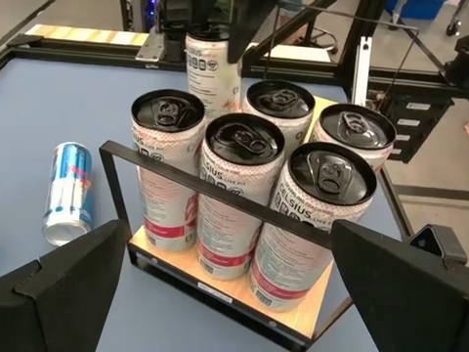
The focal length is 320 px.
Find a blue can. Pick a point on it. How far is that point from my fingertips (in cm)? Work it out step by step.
Where the fingertips would meet: pixel (228, 234), depth ≈ 11.0 cm
Blue can: pixel (66, 224), depth ≈ 34.3 cm
Forward = object depth − fingertip depth = 34.3 − 11.0 = 23.3 cm
Right of the fingertips ≈ -15.4 cm
Down from the fingertips ≈ 3.0 cm
Total distance = √(forward² + right² + down²) = √(23.3² + (-15.4)² + 3.0²) = 28.1 cm
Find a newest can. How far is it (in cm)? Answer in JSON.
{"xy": [325, 189], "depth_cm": 18.5}
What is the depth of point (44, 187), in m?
0.438
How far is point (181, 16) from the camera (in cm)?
60.5
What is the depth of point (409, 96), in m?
0.668
